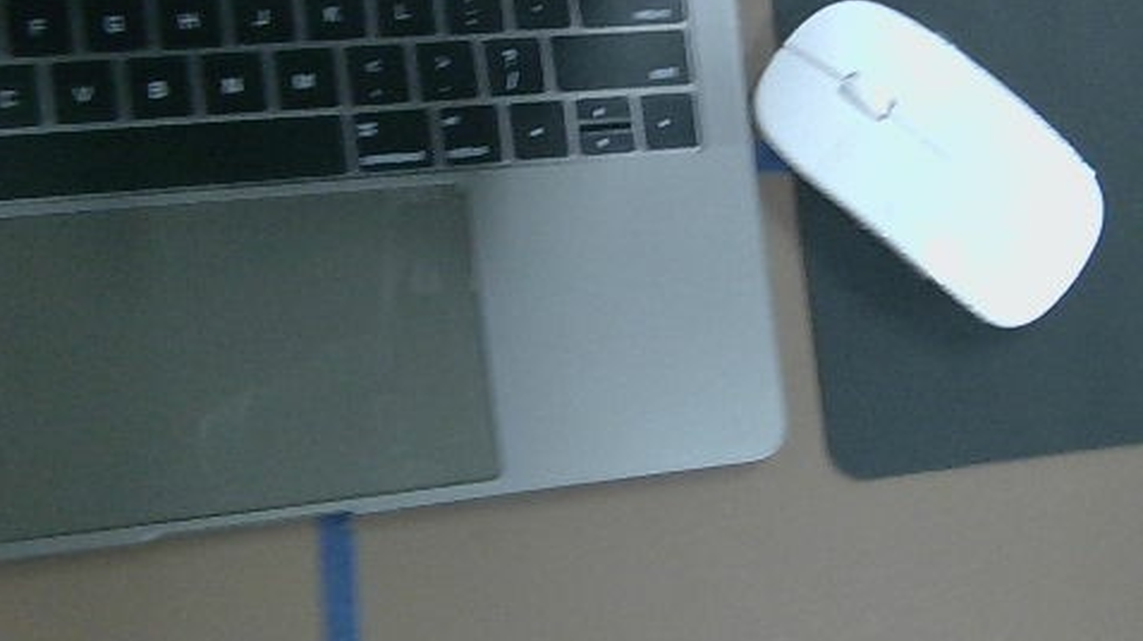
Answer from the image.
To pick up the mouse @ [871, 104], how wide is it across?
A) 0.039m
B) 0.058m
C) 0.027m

B

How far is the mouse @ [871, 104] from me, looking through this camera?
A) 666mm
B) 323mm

B

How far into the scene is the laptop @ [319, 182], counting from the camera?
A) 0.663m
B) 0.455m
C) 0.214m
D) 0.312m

D

